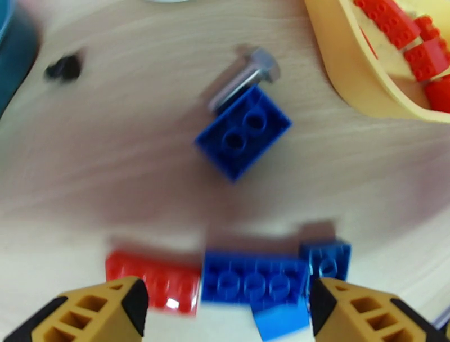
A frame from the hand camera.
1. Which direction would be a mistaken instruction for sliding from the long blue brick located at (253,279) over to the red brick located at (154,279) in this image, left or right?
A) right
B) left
A) right
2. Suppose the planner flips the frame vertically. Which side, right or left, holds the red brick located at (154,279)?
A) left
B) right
A) left
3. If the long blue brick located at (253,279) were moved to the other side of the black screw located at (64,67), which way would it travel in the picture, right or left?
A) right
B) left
B) left
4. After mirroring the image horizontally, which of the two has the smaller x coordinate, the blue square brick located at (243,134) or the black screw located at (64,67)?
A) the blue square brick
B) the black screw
A) the blue square brick
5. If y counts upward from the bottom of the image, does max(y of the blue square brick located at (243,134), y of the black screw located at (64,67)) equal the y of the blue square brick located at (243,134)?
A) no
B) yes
A) no
